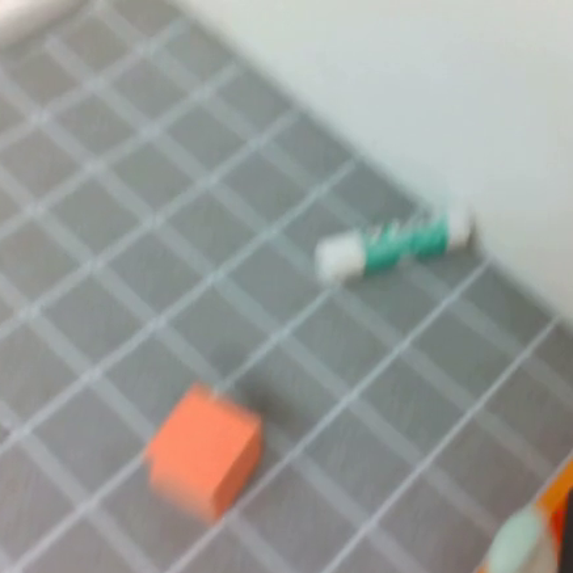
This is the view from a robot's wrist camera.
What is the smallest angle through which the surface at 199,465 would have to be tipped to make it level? 8 degrees
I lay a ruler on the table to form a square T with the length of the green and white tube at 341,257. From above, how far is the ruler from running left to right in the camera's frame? 77 degrees
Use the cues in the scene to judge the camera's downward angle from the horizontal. 58 degrees
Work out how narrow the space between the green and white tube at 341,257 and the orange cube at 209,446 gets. 3.9 inches
